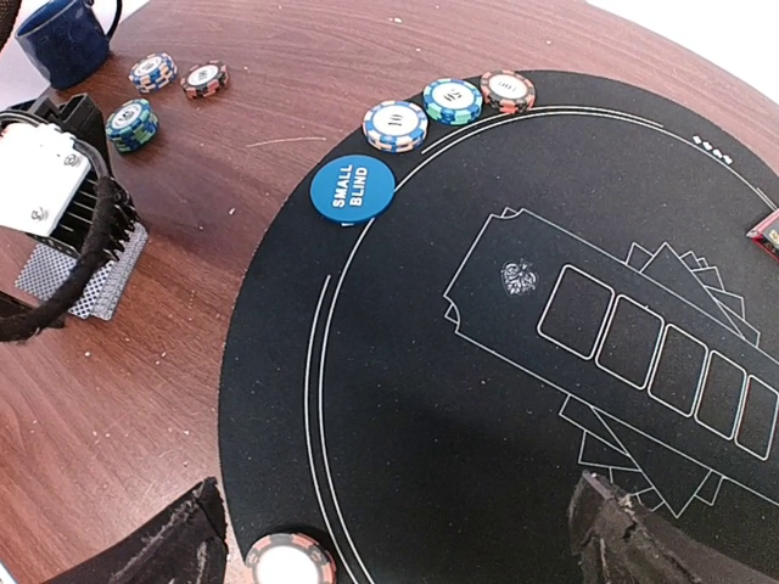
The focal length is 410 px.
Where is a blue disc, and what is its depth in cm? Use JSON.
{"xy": [353, 187], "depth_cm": 23.2}
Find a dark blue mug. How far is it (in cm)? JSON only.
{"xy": [77, 51], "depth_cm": 28.6}
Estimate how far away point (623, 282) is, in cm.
21.0
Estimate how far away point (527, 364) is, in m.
0.193
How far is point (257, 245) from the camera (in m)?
0.225
